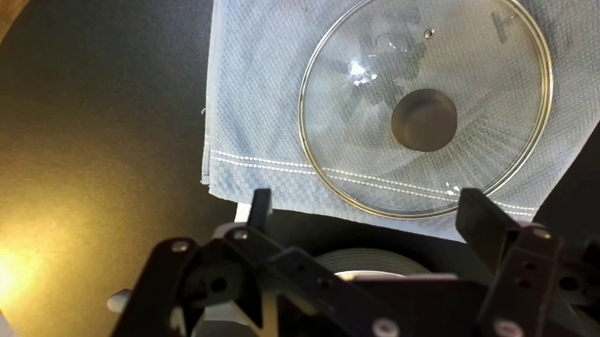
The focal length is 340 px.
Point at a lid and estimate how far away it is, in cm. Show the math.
Position in the image: (423, 103)
Endpoints: (298, 109), (549, 109)
Apparent span = 549 - 298 = 251 px
Actual span ≈ 26.6 cm
Depth = focal length * actual span / apparent span = 340 * 26.6 / 251 = 36.0 cm
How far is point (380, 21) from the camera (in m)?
0.34
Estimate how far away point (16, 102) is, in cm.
42.1
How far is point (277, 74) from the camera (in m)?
0.37
